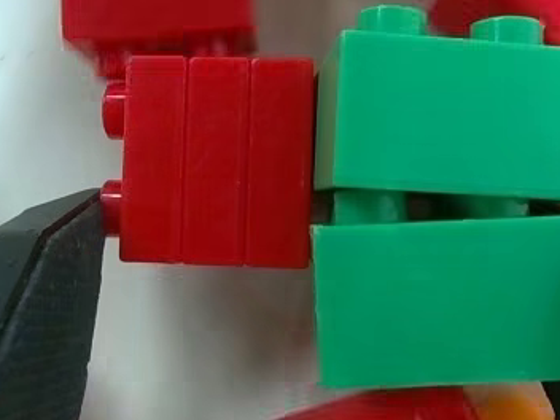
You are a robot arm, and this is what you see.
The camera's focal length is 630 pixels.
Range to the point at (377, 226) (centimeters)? 7.8
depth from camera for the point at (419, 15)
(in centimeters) 8.5
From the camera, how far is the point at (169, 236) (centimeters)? 9.1
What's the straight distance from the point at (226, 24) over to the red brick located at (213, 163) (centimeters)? 2.3
